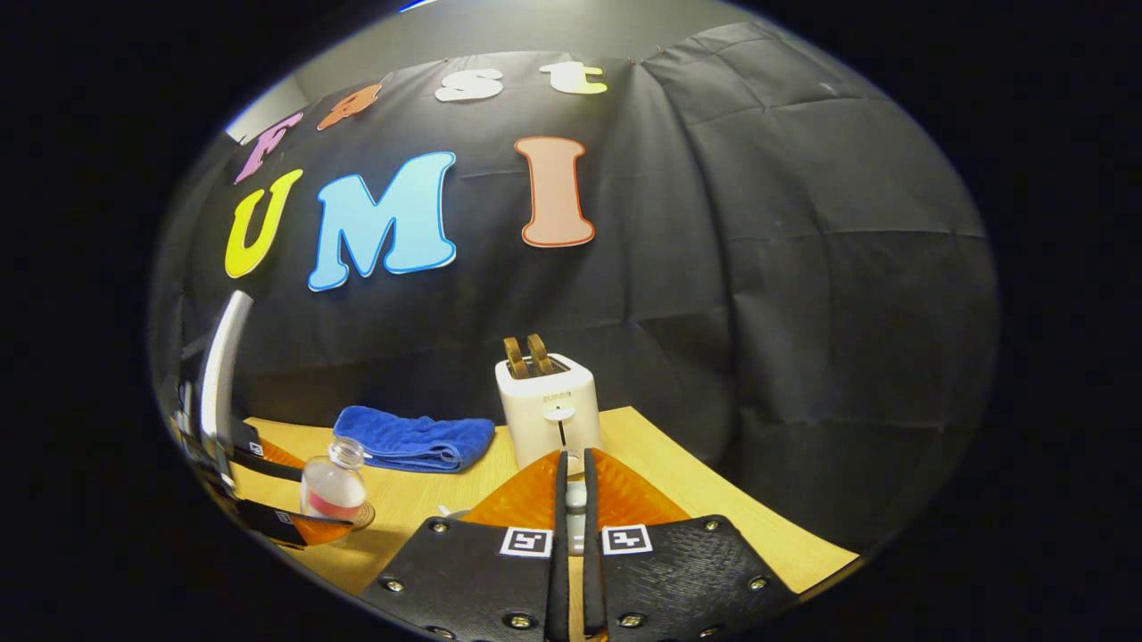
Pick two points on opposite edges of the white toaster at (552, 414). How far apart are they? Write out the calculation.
Real size ≈ 12.1 cm
Edge pixels: (507, 422), (597, 408)
Apparent size = sqrt((597 - 507)^2 + (422 - 408)^2) = 91 px
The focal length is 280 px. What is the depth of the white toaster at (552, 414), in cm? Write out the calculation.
Depth = focal length * real size / apparent size = 280 * 12.1 / 91 = 37.2 cm
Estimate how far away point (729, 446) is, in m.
0.526
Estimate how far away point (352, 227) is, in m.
0.432
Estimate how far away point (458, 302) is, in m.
0.526
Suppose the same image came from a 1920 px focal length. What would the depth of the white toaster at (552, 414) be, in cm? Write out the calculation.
Depth = focal length * real size / apparent size = 1920 * 12.1 / 91 = 255.3 cm
